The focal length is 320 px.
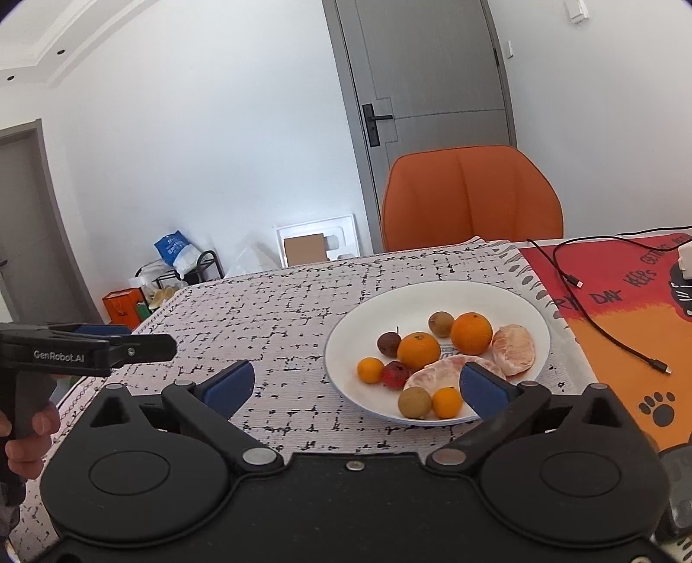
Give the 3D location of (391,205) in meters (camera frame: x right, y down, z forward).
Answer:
(0.083, -0.187, 0.736)

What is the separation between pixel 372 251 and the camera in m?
1.840

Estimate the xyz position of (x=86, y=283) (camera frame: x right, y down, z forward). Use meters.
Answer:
(-2.265, -0.022, 2.022)

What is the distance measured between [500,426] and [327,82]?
70.02 inches

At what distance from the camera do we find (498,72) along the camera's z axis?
131.3 centimetres

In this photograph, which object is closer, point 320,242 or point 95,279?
point 320,242

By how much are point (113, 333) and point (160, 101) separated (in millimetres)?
2074

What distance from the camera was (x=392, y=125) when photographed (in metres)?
1.526

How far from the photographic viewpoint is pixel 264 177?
1723mm

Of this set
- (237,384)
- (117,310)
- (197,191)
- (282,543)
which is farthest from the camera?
(117,310)

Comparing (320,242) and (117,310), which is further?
(117,310)

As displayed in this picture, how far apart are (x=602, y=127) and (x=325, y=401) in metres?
1.073

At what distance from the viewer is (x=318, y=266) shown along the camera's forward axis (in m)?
0.580

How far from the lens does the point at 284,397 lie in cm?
29.3

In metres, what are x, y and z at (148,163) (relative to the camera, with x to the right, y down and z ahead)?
(-1.379, -0.812, 1.714)

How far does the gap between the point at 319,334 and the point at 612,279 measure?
415 mm

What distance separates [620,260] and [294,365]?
20.05 inches

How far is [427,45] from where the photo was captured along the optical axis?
1304 millimetres

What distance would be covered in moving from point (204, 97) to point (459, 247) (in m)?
1.787

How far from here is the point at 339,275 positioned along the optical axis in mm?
528

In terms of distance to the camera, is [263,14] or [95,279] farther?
[95,279]

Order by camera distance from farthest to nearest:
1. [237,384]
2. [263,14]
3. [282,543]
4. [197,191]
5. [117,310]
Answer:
[117,310] > [197,191] > [263,14] > [237,384] > [282,543]

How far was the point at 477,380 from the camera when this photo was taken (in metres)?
0.111
